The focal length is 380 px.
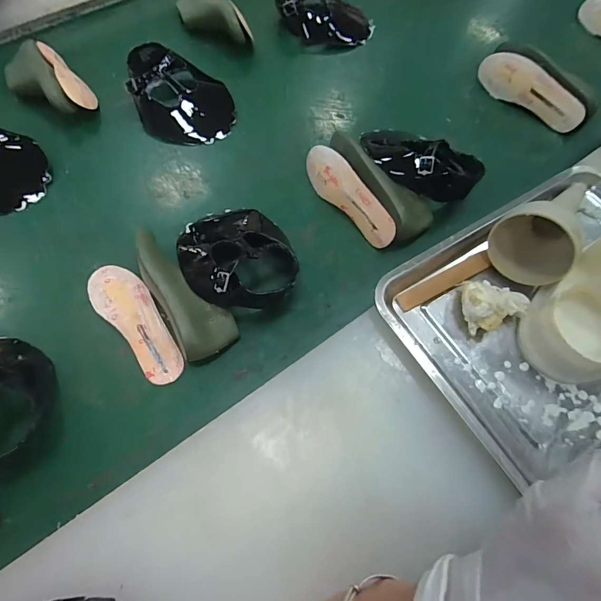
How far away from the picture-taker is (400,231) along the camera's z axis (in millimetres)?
517

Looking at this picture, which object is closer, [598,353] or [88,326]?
[598,353]

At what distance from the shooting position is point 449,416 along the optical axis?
1.274ft

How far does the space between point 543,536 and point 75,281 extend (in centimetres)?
56.2

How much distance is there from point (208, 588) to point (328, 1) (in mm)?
940

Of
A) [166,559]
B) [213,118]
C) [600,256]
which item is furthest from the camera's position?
[213,118]

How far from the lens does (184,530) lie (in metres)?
0.364

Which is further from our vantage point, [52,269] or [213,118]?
[213,118]

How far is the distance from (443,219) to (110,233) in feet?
1.611

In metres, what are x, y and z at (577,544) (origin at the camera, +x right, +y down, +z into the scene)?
(0.087, 0.076, 0.119)

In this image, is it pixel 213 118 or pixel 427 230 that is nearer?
pixel 427 230

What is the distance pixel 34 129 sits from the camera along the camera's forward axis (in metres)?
0.635

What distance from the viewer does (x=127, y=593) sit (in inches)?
13.41

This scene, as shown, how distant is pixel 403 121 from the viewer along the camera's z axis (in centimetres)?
69.2

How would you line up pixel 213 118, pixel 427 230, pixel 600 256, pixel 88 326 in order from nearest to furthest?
pixel 600 256, pixel 88 326, pixel 427 230, pixel 213 118

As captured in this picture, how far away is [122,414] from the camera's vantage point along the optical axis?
450mm

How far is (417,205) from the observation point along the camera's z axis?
539 mm

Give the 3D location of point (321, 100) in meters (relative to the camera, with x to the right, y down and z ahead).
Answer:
(0.038, -0.356, 0.681)

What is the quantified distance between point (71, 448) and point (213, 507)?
0.188m

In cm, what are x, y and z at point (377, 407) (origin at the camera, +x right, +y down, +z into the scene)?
(8.2, 11.5, 41.0)

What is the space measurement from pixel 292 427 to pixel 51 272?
0.399 meters

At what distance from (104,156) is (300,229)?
1.138ft

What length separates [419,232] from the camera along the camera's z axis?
542mm
